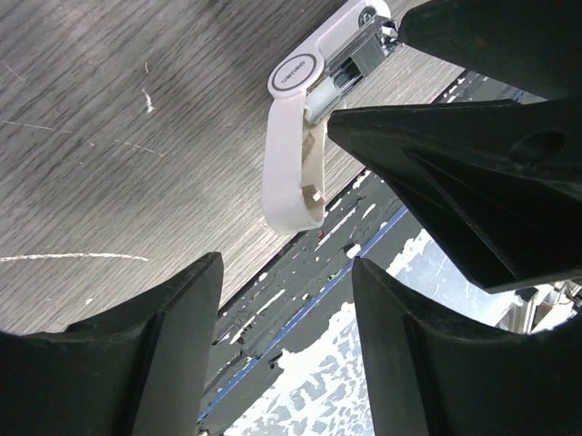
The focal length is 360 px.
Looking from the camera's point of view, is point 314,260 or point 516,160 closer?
point 516,160

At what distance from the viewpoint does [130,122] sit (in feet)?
0.438

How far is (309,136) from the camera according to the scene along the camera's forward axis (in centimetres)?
14.3

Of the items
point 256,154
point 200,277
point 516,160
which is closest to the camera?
point 516,160

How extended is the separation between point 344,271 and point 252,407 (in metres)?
0.137

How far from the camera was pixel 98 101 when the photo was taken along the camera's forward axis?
124mm

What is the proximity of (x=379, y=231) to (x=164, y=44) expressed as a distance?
0.195 meters

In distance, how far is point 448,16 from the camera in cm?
12.7

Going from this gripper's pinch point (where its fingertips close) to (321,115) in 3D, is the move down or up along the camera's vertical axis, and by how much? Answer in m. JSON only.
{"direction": "up", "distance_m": 0.059}

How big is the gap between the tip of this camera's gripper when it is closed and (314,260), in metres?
0.095

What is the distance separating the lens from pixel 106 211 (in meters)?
0.145

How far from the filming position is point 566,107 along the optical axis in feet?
0.222

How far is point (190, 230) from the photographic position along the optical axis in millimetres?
174

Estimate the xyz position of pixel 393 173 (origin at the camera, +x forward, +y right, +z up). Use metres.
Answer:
(0.127, 0.036, 0.016)

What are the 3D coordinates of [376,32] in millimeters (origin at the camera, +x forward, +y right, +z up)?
(142, 34, 75)

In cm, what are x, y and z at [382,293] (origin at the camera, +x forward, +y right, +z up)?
(10.0, 2.5, -2.1)

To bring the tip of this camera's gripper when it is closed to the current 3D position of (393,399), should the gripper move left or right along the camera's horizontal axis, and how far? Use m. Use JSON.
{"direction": "right", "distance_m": 0.028}

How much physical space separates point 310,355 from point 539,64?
10.06 inches

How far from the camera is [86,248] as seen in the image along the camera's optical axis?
148 mm

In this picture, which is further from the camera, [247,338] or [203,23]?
[247,338]

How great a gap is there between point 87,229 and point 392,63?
0.172 m

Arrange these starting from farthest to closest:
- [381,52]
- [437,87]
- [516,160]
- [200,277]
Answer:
[437,87] > [381,52] > [200,277] > [516,160]

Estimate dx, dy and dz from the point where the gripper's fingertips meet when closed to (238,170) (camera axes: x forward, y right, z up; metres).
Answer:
(0.023, -0.023, 0.041)

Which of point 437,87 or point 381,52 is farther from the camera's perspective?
point 437,87

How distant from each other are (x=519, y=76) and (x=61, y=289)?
0.660 feet

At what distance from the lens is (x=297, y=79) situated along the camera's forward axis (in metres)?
0.141

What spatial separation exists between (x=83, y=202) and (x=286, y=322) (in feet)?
0.542
